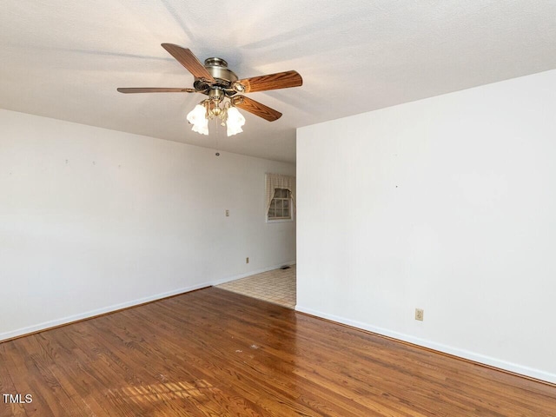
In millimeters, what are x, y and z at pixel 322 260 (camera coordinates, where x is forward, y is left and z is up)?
(3307, -534, -617)

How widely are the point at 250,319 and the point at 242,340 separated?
0.54 meters

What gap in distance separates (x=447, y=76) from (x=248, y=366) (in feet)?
9.14

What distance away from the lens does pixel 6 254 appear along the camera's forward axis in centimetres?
282

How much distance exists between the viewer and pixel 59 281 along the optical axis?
3.14m

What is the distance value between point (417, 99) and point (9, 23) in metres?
2.97

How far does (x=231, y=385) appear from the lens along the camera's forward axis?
204 centimetres

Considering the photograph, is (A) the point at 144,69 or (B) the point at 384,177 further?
(B) the point at 384,177

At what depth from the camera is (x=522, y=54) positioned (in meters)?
1.82

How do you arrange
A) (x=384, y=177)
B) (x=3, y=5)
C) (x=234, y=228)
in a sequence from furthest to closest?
(x=234, y=228), (x=384, y=177), (x=3, y=5)

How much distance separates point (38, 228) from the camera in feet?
9.87

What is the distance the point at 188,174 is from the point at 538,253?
4.18m

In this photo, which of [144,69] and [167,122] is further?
[167,122]

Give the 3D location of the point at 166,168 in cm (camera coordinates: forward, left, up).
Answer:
(411, 165, 60)

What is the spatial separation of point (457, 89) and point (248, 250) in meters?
4.03

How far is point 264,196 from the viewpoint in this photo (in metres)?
5.62

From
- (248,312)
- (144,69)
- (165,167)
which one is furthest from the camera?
(165,167)

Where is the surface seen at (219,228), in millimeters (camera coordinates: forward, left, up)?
(4809, 1018, -354)

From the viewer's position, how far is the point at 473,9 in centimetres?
140

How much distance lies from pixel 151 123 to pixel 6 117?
135 centimetres

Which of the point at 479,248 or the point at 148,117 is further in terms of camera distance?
the point at 148,117

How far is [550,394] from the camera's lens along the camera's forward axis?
6.34ft

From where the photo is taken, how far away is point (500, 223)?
7.36ft
